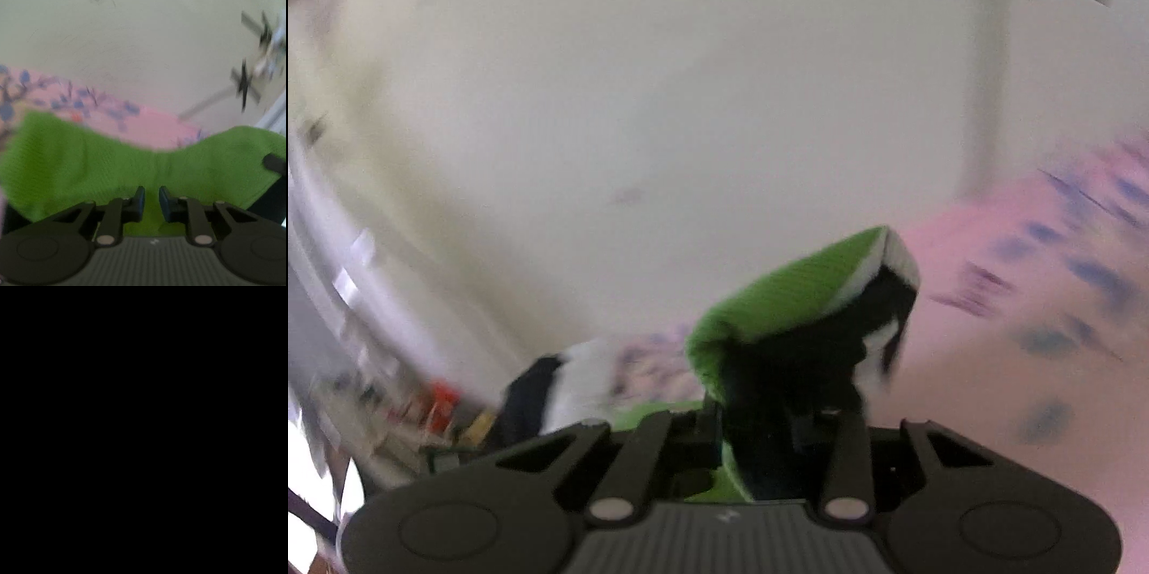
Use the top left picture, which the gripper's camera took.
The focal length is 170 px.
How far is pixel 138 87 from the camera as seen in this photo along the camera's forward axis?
432 mm

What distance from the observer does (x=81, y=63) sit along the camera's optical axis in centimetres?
34.6

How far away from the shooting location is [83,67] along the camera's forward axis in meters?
0.355

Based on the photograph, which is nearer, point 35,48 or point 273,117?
point 35,48

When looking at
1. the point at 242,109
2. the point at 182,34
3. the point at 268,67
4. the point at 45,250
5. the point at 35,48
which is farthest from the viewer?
the point at 242,109

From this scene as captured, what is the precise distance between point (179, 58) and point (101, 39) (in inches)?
8.15

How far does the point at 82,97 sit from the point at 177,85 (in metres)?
0.263

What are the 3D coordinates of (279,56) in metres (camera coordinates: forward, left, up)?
(0.403, -0.519, 0.350)

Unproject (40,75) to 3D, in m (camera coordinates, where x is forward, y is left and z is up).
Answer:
(0.329, 0.256, 0.172)

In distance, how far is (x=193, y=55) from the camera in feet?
1.289

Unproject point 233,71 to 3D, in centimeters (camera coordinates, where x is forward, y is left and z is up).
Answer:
(44.7, -29.4, 24.0)

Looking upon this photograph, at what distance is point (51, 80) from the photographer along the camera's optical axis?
34.3 centimetres

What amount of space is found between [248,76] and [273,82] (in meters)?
0.197

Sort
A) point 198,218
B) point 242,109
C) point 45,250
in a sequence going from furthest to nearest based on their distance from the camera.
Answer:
point 242,109 → point 198,218 → point 45,250

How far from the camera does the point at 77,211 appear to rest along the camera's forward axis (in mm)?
83

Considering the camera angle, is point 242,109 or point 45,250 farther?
point 242,109

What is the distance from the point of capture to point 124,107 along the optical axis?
433 mm

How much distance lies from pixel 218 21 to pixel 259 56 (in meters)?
0.220

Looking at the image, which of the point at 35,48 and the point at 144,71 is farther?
the point at 144,71

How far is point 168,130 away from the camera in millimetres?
476

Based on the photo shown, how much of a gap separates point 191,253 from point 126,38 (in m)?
0.409

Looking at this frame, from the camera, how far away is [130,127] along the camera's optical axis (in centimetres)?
37.3

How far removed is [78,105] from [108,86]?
0.112 metres
